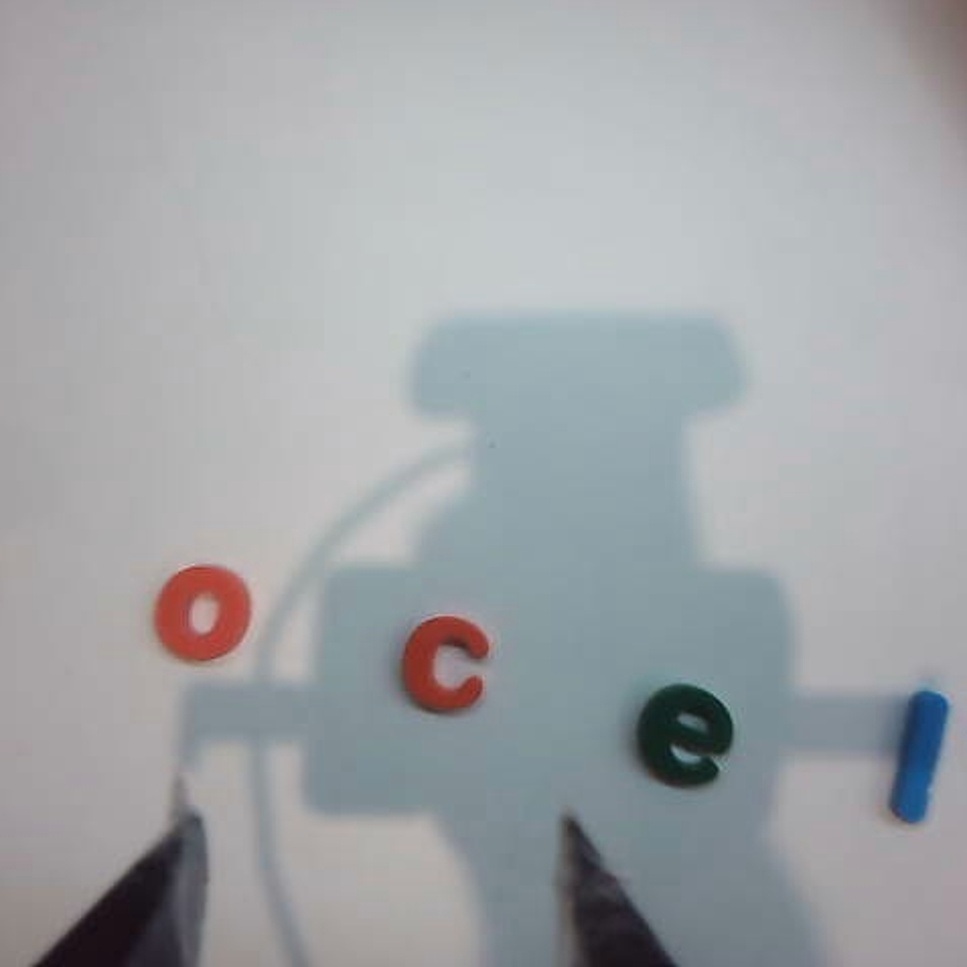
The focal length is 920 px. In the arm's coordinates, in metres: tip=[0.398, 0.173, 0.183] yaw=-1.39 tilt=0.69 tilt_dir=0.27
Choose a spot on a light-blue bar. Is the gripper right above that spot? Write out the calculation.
Light-blue bar: pixel (919, 755)
Spot straight below the gripper: (477, 700)
Offset right in the picture ≈ 0.109 m
Offset up in the picture ≈ -0.010 m
Picture right, in the arm's axes = (cos(yaw), sin(yaw)) = (cos(-1.39), sin(-1.39)) = (0.180, -0.984)
Picture up, in the arm's axes = (-sin(yaw), cos(yaw)) = (0.984, 0.180)
Move = offset right × picture right + offset up × picture up = 0.109 × (0.180, -0.984) + (-0.010) × (0.984, 0.180) = (0.010, -0.109) m
Goal = tip + move = (0.398, 0.173) + (0.010, -0.109) = (0.408, 0.064) m
Distance to move = √(0.010² + (-0.109)²) = 0.109 m
Lined up (within 0.02 m)? 0.109 ≥ 0.02, so no
